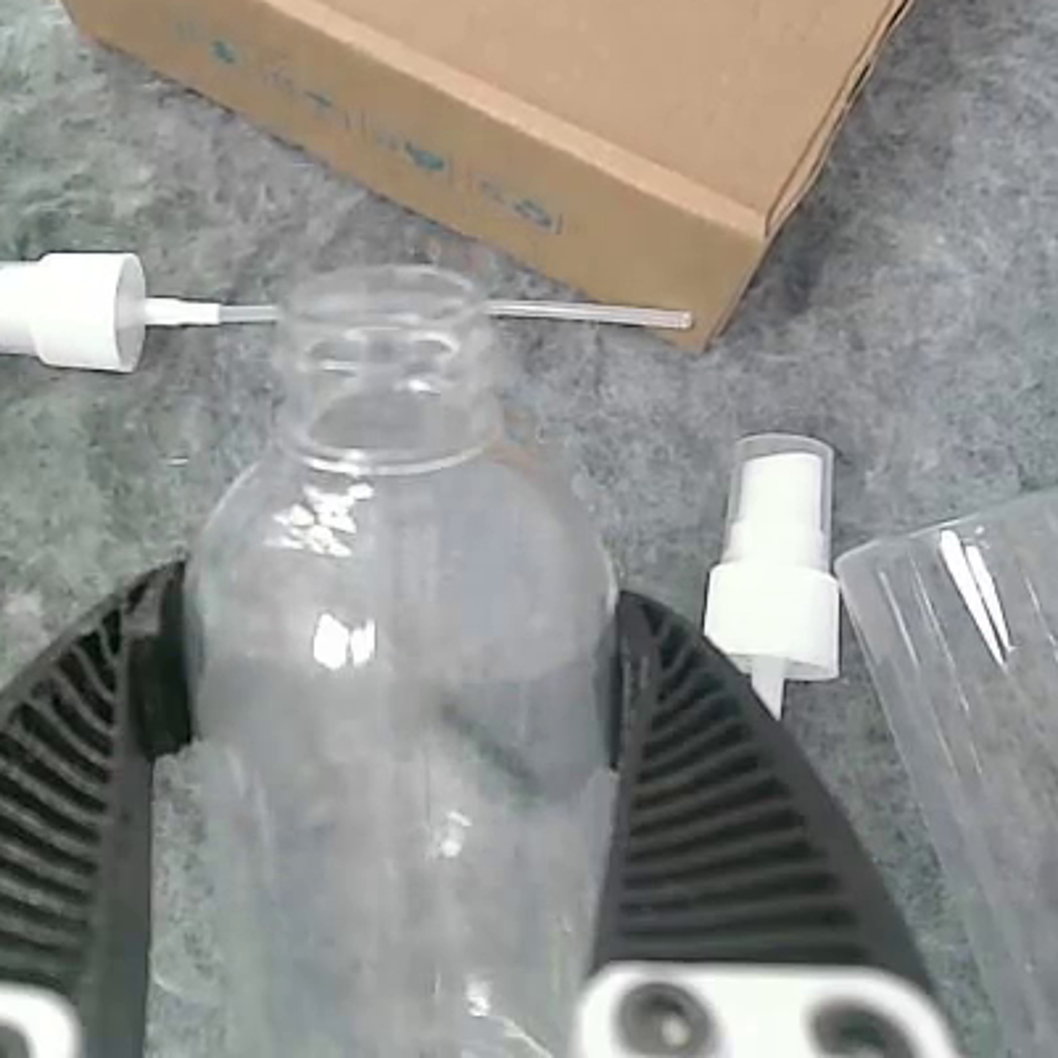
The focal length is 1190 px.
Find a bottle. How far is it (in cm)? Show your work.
Pixel: (404, 584)
Endpoints: (191, 662), (608, 662)
Span in the image = 608 - 191 = 417 px
True span ~ 4.2 cm
Distance from the camera = focal length * true span / span in the image = 1190 * 4.2 / 417 = 12.0 cm
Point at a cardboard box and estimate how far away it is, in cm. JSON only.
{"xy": [592, 48], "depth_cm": 26.3}
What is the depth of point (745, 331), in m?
0.243
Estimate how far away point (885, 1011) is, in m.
0.074
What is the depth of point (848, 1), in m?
0.263
